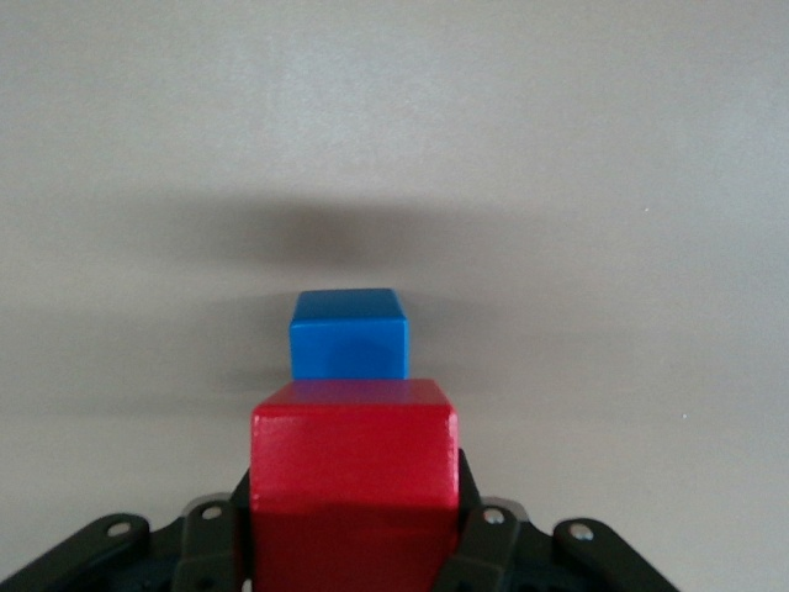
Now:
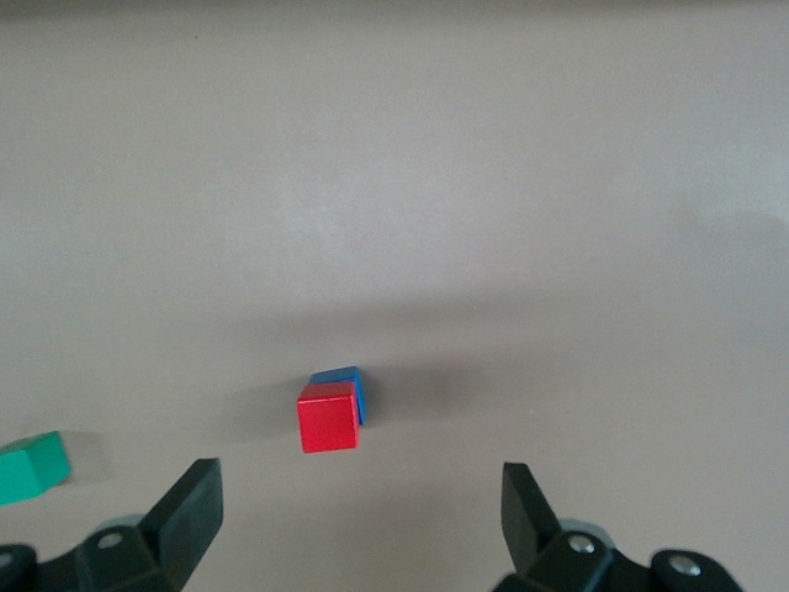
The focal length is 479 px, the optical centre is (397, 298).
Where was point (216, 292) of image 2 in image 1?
[99, 68]
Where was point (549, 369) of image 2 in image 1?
[738, 351]
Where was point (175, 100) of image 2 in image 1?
out of view
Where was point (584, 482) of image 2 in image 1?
[727, 538]
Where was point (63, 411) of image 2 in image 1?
out of view
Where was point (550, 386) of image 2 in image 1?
[729, 381]
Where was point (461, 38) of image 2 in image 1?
out of view
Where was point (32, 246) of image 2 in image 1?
out of view
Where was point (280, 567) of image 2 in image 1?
out of view
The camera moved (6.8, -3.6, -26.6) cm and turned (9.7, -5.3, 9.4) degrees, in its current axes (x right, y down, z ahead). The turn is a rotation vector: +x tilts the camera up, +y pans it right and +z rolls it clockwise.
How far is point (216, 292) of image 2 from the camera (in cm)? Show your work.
Same point in image 1: (99, 68)
Lens distortion: small
With the camera's turn undone = (99, 68) rotated by (-9.7, 5.3, -9.4) degrees = (148, 212)
Parallax in y = 212 - 292 = -80 px
Pixels from centre = 212 - 298 = -86 px
Depth = (focal length × move down - pixels from centre × move ahead) / parallax = (479 × (-3.6) - (-86) × (-26.6)) / (-80) = (-1724.4 - 2287.6) / (-80) = -4012 / (-80) = 50.1 cm
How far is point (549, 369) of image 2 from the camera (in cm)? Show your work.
Same point in image 1: (738, 351)
Lens distortion: small
With the camera's turn undone = (738, 351) rotated by (-9.7, 5.3, -9.4) degrees = (831, 375)
Parallax in x = 831 - 549 = 282 px
Pixels from centre = 831 - 397 = 434 px
Depth = (focal length × move right - pixels from centre × move ahead) / parallax = (479 × 6.8 - 434 × (-26.6)) / 282 = (3257.2 - (-11544.4)) / 282 = 14801.6 / 282 = 52.5 cm
